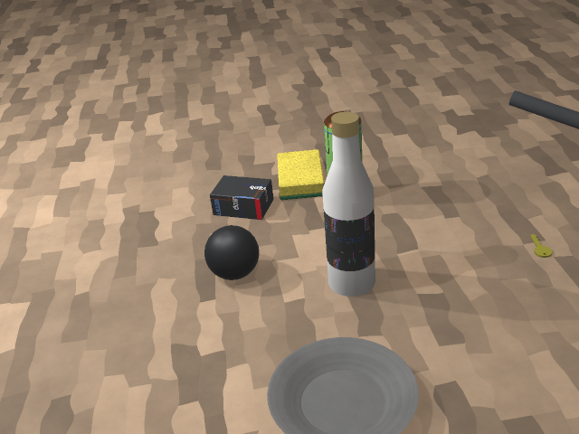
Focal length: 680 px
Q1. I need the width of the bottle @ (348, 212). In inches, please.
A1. Approx. 2.3 inches.

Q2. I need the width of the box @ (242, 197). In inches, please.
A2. Approx. 2.5 inches.

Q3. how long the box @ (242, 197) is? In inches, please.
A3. Approx. 3.7 inches.

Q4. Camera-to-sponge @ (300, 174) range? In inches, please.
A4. Approx. 41.7 inches.

